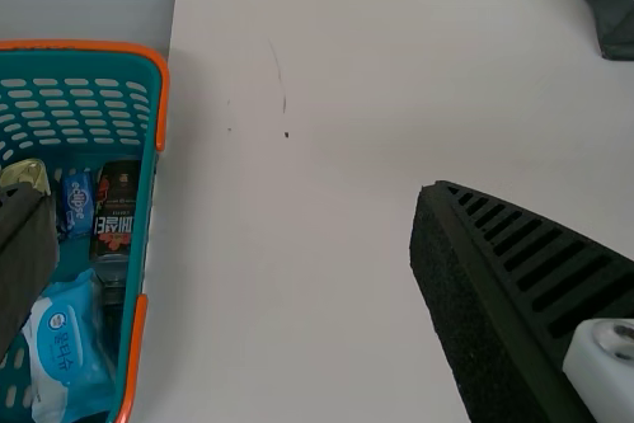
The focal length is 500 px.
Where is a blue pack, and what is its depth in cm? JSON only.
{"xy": [71, 381], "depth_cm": 47.4}
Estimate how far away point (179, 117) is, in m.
0.51
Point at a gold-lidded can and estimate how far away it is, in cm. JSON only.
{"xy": [27, 172], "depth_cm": 58.4}
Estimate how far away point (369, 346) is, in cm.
41.4
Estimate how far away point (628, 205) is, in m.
0.47
